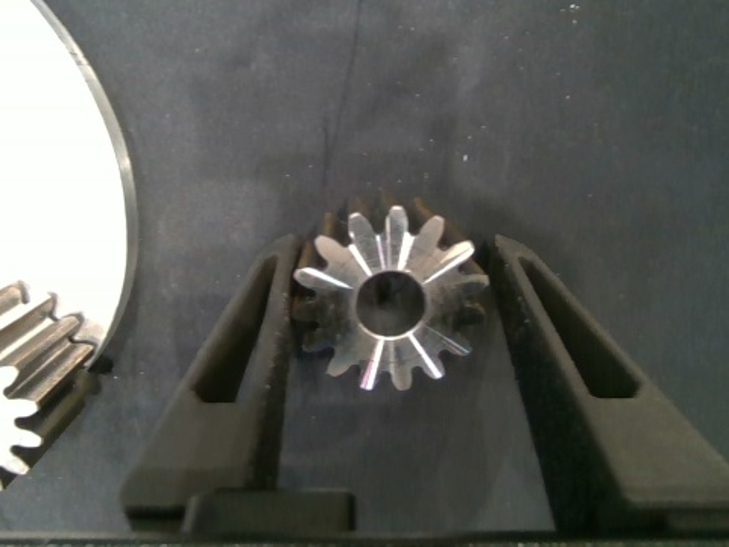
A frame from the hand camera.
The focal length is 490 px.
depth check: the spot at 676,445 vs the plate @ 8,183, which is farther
The plate @ 8,183, I'd say.

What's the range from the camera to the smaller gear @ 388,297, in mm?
110 millimetres or so.

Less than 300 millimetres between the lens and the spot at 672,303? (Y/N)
Y

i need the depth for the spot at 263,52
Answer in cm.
About 11.1 centimetres from the camera.

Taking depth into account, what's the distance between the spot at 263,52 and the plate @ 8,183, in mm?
I'd say 65 millimetres.

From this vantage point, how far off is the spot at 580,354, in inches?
About 3.5 inches.

